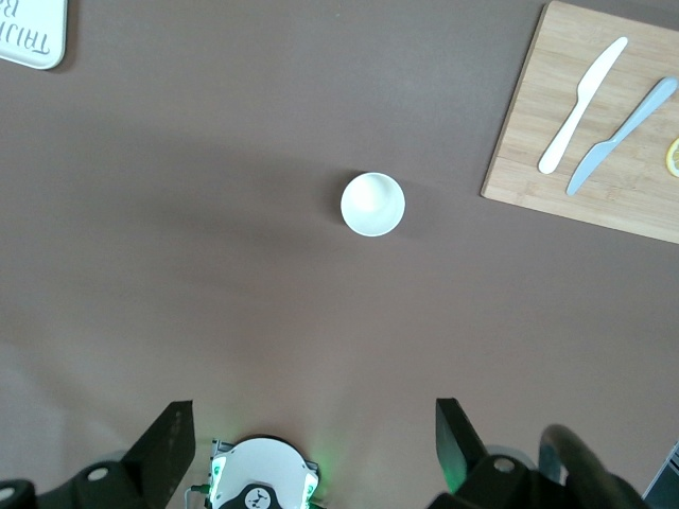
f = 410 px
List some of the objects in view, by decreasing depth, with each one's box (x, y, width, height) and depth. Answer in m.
1. white cup: [341, 173, 64, 63], 0.562 m
2. wooden cutting board: [482, 1, 197, 242], 0.547 m
3. white plastic knife: [567, 76, 111, 119], 0.512 m
4. white plastic knife: [538, 37, 90, 137], 0.503 m

